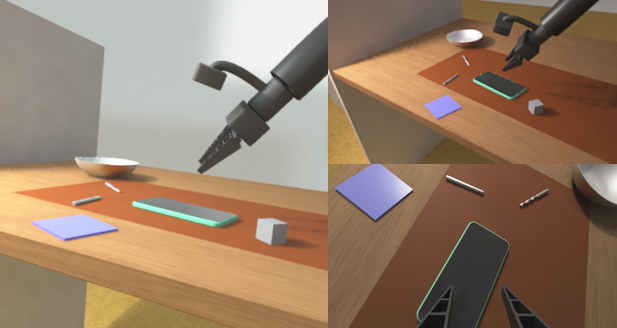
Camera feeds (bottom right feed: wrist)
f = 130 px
> Along the viewing direction, how far away is the bowl @ (603, 177)? Use meters.
0.350 m
> Depth to the spot at (609, 229), please. Use meters.
0.315 m
> Check: the spot at (459, 305) nearer than 0.34 m to camera? True or false?
true
> Say the depth of the phone @ (468, 279). Use meters.
0.188 m
> Is the spot at (397, 286) or the spot at (612, 183) the nearer one?
the spot at (397, 286)
> Check which of the spot at (480, 213) and the spot at (385, 230) is farther from the camera.
the spot at (480, 213)
> If I drew a straight line from the phone @ (468, 279) to the bowl @ (603, 177), how long would it be? Use meters.
0.429 m
> Q: distance between the spot at (480, 213) and the tile @ (374, 190)? Use meters.
0.168 m
